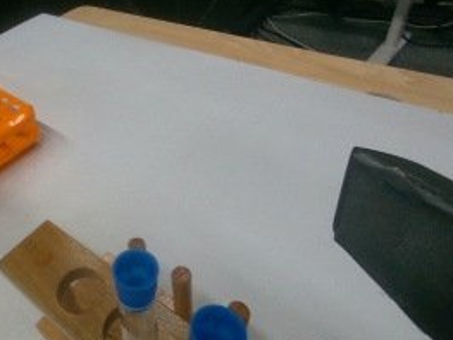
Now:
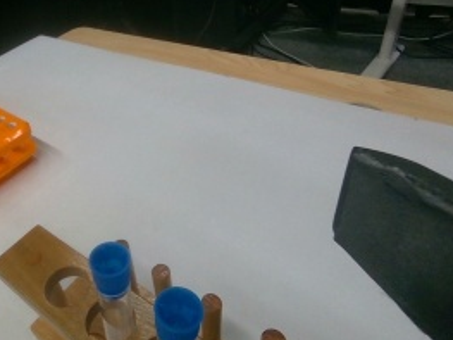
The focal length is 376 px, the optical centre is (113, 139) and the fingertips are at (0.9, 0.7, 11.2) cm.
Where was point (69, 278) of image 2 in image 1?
[81, 279]
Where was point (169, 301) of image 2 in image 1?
[205, 319]
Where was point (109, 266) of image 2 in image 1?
[133, 276]
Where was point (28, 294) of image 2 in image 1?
[38, 298]
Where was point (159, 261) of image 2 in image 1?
[175, 260]
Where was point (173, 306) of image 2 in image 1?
[209, 324]
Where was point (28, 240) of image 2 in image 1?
[37, 237]
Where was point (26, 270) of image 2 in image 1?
[36, 270]
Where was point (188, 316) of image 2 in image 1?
[228, 338]
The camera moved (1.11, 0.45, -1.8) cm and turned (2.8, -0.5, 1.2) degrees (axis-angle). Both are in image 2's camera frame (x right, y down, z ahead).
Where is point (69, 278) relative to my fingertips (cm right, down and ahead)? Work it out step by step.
In image 1: (81, 279)
Lens distortion: small
Without the rotation = (81, 279) rotated by (-2.8, 0.5, -1.2) degrees = (87, 301)
Disparity in y = 301 − 278 = 23 px
Pixels from centre = 301 − 139 = 162 px
Depth = (focal length × move down − pixels from centre × move ahead) ÷ disparity = (376 × 0.45 − 162 × (-1.8)) ÷ 23 = (169.2 − (-291.6)) ÷ 23 = 460.8 ÷ 23 = 20.0 cm
Right of the camera = (x − centre x) × depth ÷ focal length = (69 − 113) × 20.0 ÷ 376 = -2.3 cm
Down from the camera = (y − centre y) × depth ÷ focal length = (278 − 139) × 20.0 ÷ 376 = 7.4 cm
Offset = (right, down, depth) − fingertips = (-2.3, 7.4, 20.0) − (0.9, 0.7, 11.2) = (-3.2, 6.7, 8.8) cm
Is that point where the fingertips would close? no
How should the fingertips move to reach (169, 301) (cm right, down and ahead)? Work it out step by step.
In image 1: (205, 319)
Lens distortion: small
Without the rotation = (205, 319) rotated by (-2.8, 0.5, -1.2) degrees = (215, 341)
Disparity in x = 215 − 169 = 46 px
Pixels from centre = 215 − 113 = 102 px
Depth = (focal length × move right − pixels from centre × move ahead) ÷ disparity = (376 × 1.11 − 102 × (-1.8)) ÷ 46 = (417.36 − (-183.6)) ÷ 46 = 600.96 ÷ 46 = 13.1 cm
Right of the camera = (x − centre x) × depth ÷ focal length = (169 − 113) × 13.1 ÷ 376 = 2.0 cm
Down from the camera = (y − centre y) × depth ÷ focal length = (301 − 139) × 13.1 ÷ 376 = 5.6 cm
Offset = (right, down, depth) − fingertips = (2.0, 5.6, 13.1) − (0.9, 0.7, 11.2) = (1.1, 4.9, 1.9) cm
Is that point where the fingertips would close? no
